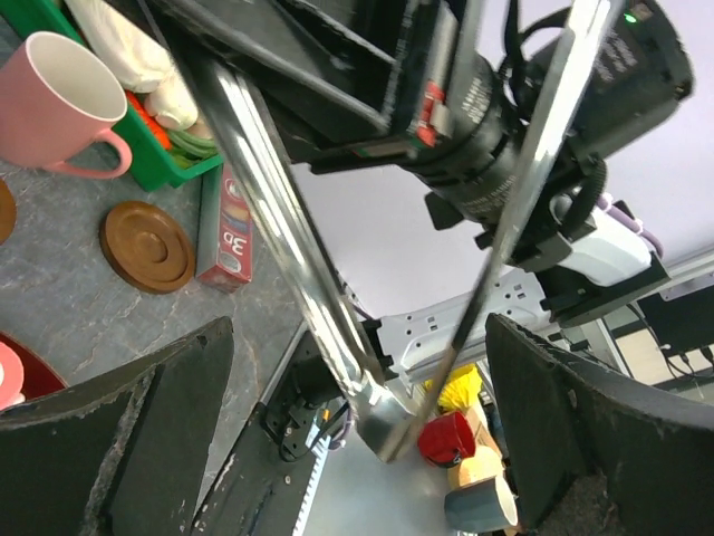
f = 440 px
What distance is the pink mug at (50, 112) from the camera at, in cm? 34.7 centimetres
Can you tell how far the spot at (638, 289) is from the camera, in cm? 42.1 centimetres
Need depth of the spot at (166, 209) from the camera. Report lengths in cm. 53.5 centimetres
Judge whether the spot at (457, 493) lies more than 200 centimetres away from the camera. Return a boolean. false
